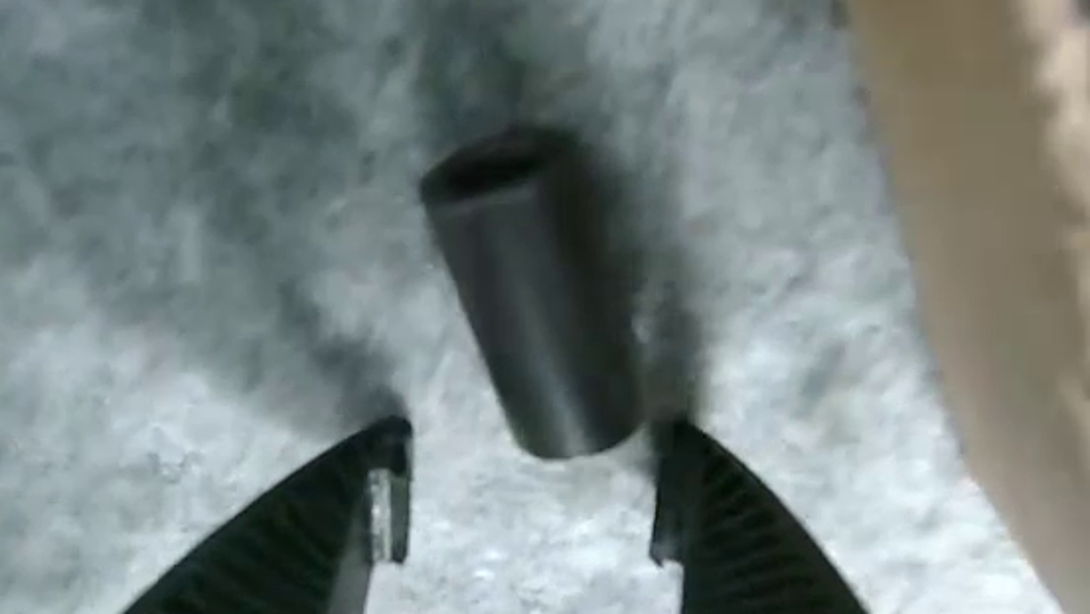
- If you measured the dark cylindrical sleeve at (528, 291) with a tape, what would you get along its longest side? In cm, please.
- The actual length of the dark cylindrical sleeve at (528, 291) is close to 3.7 cm.
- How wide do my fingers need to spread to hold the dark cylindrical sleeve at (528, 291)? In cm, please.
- To grasp the dark cylindrical sleeve at (528, 291), the gripper must open about 1.6 cm.
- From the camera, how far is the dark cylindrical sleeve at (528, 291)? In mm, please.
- The depth of the dark cylindrical sleeve at (528, 291) is 92 mm.
